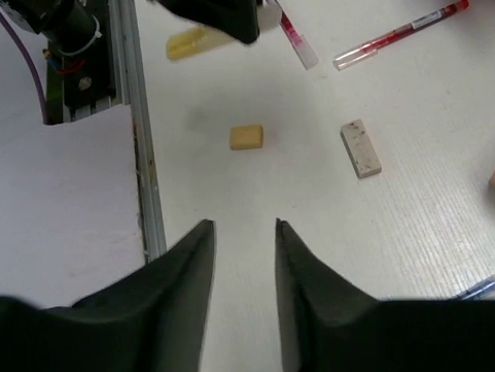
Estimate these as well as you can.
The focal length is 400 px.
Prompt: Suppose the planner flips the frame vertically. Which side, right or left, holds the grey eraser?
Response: Right

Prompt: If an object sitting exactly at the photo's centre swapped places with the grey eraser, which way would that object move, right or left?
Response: Right

